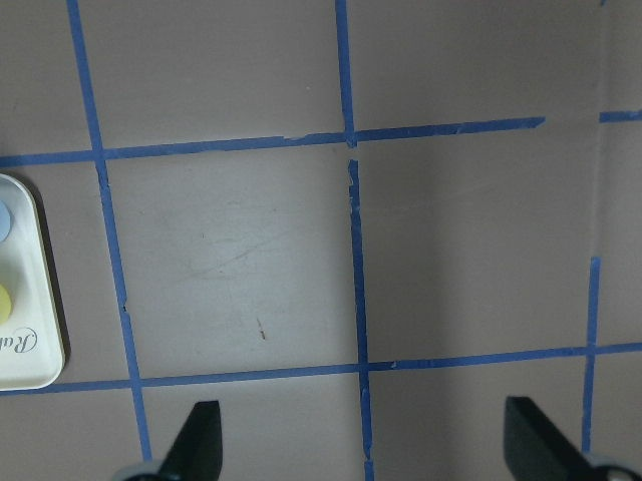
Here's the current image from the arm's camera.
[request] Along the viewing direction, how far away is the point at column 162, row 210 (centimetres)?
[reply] 45.3 centimetres.
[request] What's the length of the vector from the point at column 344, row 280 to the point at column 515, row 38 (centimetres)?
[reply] 27.6 centimetres.
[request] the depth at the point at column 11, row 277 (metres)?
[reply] 0.461 metres.
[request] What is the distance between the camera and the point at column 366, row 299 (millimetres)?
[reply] 476 millimetres.
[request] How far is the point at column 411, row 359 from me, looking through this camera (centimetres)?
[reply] 49.1 centimetres.
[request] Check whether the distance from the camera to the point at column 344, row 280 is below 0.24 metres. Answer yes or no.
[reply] No.
